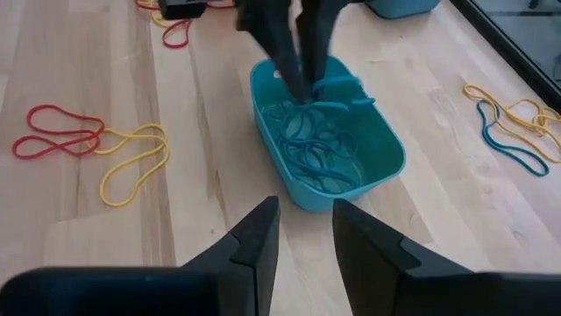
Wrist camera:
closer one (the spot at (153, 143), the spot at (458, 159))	spot at (153, 143)
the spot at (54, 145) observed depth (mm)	261
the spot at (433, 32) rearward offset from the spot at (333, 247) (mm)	216
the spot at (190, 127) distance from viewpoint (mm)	296
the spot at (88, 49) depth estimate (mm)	327
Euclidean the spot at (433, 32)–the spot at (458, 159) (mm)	258
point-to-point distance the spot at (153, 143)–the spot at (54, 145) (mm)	86
